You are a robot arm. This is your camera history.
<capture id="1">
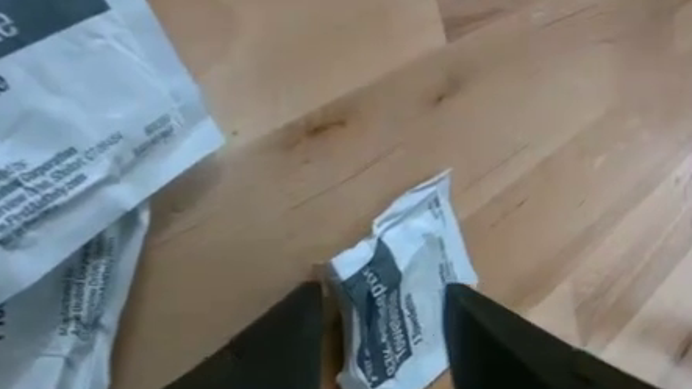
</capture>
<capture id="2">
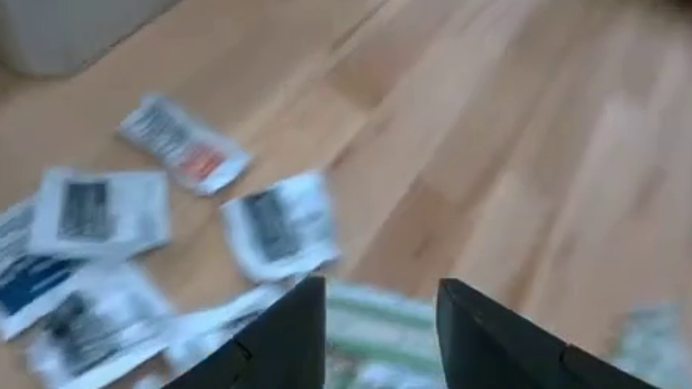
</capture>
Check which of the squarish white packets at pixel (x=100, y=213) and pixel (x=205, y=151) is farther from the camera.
pixel (x=205, y=151)
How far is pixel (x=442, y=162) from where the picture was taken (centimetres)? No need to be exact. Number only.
31
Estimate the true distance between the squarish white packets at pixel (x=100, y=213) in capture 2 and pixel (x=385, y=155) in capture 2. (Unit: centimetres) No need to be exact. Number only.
16
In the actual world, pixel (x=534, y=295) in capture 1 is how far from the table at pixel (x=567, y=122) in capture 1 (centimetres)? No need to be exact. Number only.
6
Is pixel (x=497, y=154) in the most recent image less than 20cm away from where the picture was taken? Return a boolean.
false
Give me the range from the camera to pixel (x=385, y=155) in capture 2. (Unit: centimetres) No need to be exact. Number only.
30
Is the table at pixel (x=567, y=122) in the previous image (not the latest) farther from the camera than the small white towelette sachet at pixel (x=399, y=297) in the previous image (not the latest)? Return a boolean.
true
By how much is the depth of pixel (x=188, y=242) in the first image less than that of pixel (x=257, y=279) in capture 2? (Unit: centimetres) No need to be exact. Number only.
14
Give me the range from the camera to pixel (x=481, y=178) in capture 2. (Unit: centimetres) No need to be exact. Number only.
31
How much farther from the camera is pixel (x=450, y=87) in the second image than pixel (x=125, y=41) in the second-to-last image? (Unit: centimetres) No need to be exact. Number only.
27
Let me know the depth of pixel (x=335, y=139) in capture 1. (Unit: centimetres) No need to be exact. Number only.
11
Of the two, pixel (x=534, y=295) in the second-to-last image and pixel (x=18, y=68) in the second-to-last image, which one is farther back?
pixel (x=534, y=295) in the second-to-last image
